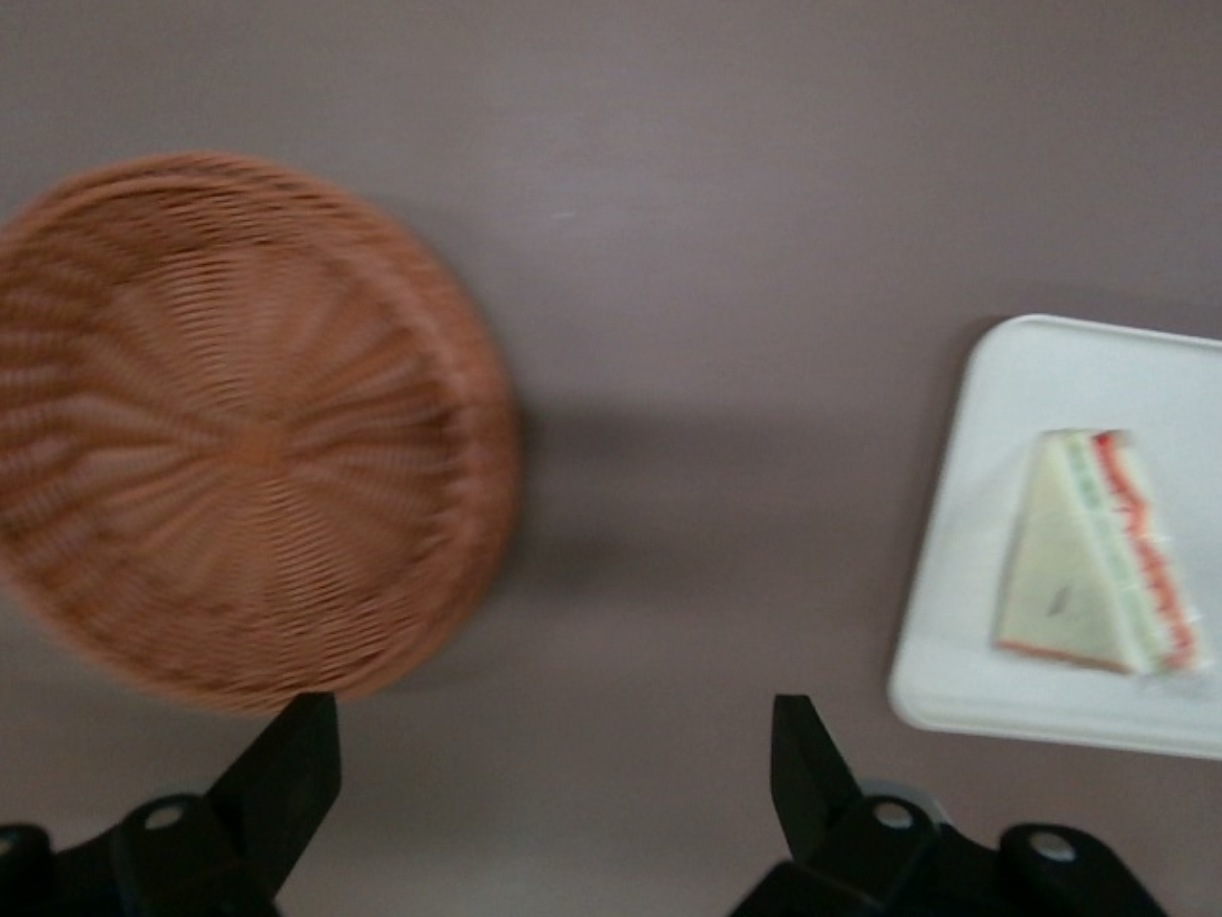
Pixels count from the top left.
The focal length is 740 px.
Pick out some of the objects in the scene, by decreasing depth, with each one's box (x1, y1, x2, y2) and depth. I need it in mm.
white tray: [890, 315, 1222, 758], 434 mm
brown wicker basket: [0, 155, 517, 713], 419 mm

